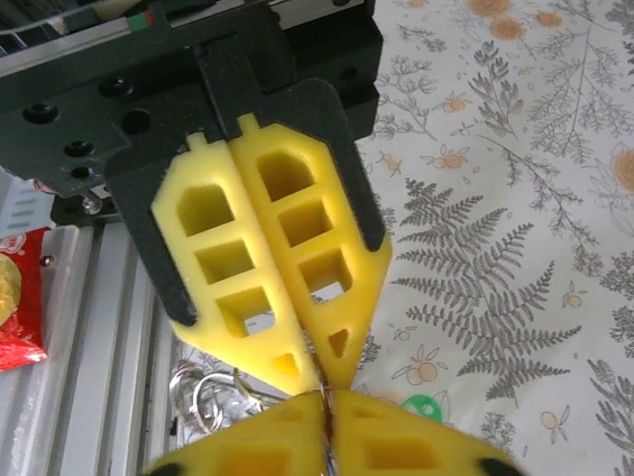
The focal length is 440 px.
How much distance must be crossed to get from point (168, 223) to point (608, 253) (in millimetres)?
280

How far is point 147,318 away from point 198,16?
0.230 meters

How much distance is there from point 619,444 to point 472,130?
223mm

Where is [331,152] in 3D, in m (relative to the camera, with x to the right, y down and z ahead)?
(0.003, -0.019, 0.096)

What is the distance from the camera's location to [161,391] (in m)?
0.267

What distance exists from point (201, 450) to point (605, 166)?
0.334 m

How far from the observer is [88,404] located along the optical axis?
263mm

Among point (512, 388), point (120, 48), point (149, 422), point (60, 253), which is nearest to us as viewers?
point (120, 48)

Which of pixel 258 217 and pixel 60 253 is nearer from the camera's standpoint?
pixel 258 217

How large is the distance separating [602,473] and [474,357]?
0.080m

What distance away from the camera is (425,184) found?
314 millimetres

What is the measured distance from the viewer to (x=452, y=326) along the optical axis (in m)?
0.260

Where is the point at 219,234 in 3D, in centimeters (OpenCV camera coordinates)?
(-2.1, -0.1, 9.3)

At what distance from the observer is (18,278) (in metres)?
0.283

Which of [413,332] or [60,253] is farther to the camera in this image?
[60,253]

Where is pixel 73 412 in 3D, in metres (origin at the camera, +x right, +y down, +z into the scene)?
(-0.147, 0.105, 0.262)

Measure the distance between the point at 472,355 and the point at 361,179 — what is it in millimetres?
190

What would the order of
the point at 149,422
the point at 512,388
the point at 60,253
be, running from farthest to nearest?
the point at 60,253 → the point at 149,422 → the point at 512,388

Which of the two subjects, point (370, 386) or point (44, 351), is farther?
point (44, 351)

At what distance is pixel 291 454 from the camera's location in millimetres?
68

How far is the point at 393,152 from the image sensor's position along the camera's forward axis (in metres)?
0.332

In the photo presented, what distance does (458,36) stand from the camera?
389 mm

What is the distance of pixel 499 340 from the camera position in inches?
9.93
